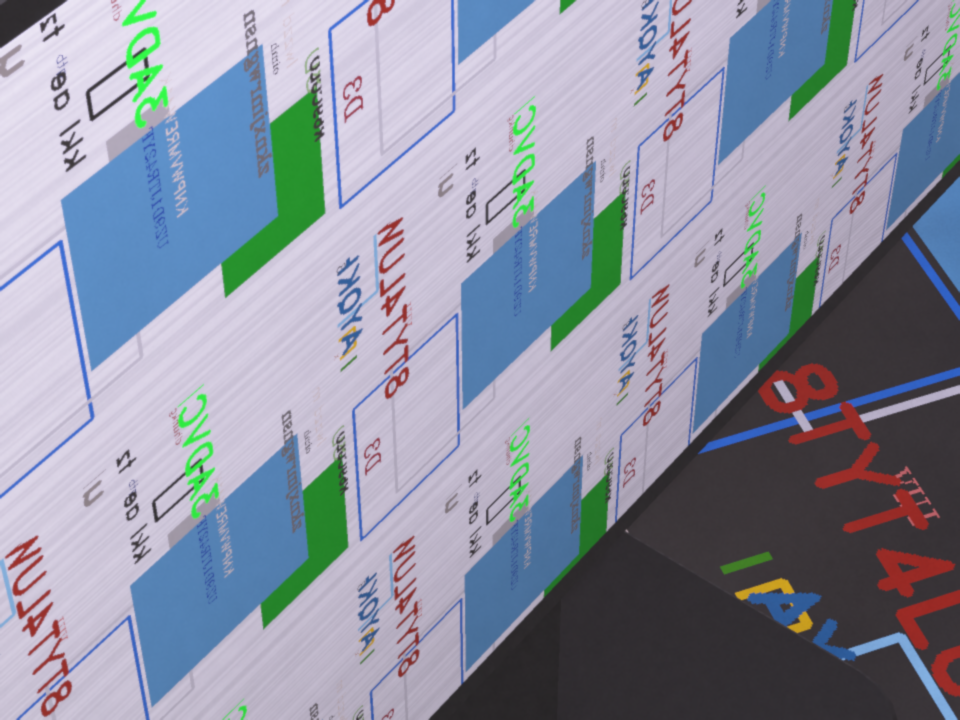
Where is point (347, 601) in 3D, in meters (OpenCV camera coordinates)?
(-0.032, 0.059, 0.594)

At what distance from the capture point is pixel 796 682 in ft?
2.643

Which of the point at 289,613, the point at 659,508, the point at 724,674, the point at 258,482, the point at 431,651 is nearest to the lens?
the point at 258,482

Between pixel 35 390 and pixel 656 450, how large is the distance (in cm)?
30.5

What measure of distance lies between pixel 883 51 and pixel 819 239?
64 mm

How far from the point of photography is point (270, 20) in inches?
17.71

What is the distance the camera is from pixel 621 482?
70.7 cm

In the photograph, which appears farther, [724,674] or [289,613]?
[724,674]

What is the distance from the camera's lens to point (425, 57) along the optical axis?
1.647 feet

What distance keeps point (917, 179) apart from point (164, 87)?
414mm

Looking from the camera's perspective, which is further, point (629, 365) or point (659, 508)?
point (659, 508)

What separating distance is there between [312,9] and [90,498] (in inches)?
4.11

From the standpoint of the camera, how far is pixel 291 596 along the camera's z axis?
0.568 metres

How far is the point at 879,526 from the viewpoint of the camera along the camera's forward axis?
2.829 ft

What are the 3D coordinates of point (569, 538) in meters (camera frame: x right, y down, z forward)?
(0.025, 0.051, 0.694)

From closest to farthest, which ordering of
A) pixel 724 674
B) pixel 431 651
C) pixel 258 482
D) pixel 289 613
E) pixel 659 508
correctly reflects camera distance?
pixel 258 482, pixel 289 613, pixel 431 651, pixel 724 674, pixel 659 508

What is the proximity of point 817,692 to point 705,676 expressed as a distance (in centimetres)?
3.7

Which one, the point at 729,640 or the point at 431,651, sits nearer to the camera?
the point at 431,651

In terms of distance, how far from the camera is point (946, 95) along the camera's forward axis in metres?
0.780

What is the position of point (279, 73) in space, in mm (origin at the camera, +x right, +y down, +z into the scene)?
(-38, -54, 461)

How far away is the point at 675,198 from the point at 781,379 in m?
0.279

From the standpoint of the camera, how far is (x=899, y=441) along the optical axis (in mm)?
889

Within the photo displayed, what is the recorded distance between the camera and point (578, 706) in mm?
799
